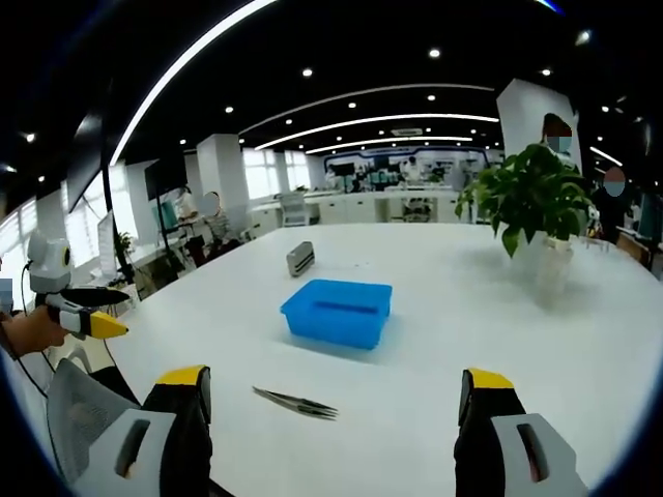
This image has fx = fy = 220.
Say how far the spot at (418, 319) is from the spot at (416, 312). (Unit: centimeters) roughly 2 centimeters
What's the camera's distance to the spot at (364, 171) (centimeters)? roughly 509 centimeters
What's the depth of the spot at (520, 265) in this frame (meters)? roughly 0.46 meters
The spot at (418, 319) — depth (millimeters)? roughly 357 millimeters
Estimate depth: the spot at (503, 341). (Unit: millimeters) roughly 254 millimeters
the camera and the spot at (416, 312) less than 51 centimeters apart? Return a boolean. true
